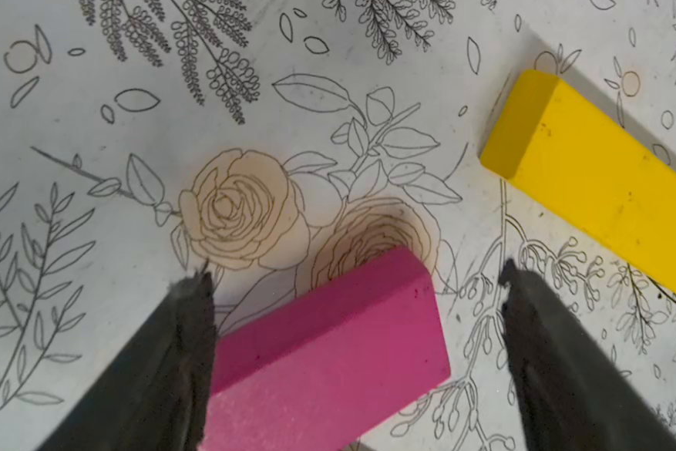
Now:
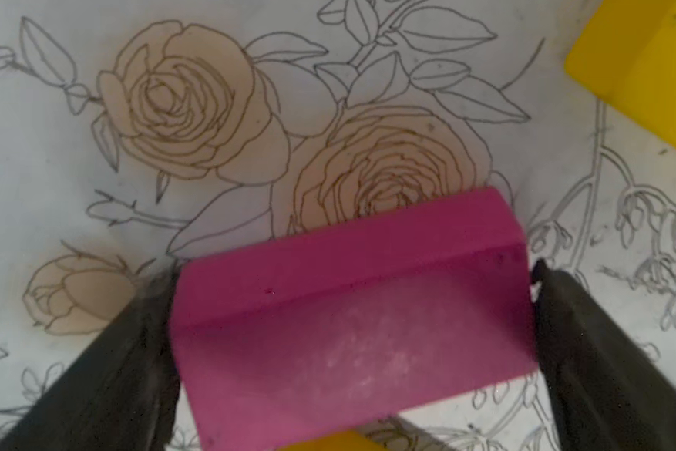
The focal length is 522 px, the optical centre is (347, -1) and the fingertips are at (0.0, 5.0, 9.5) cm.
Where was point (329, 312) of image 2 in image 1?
[314, 361]
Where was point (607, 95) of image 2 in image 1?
[507, 177]
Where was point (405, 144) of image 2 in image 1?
[385, 226]
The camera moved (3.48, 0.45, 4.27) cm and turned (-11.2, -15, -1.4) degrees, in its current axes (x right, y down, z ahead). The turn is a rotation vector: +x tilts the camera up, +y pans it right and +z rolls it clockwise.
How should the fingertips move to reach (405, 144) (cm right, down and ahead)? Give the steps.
Match in image 1: (385, 226)
Lens distortion: small
With the camera's turn undone = (385, 226) rotated by (11.2, 15, 1.4) degrees = (517, 123)
Parallax in x = 517 - 405 = 112 px
Pixels from centre = 517 - 347 = 170 px
Depth = (focal length · move right - pixels from centre · move ahead) / parallax = (522 · 3.48 - 170 · 4.27) / 112 = (1816.56 - 725.9) / 112 = 1090.66 / 112 = 9.7 cm
Right of the camera ≈ 1.1 cm
Down from the camera ≈ 2.5 cm
From the fingertips = (right, down, depth) - fingertips = (1.1, 2.5, 9.7) - (0.0, 5.0, 9.5) = (1.1, -2.5, 0.2) cm
If I closed now, would that point be between the fingertips? no
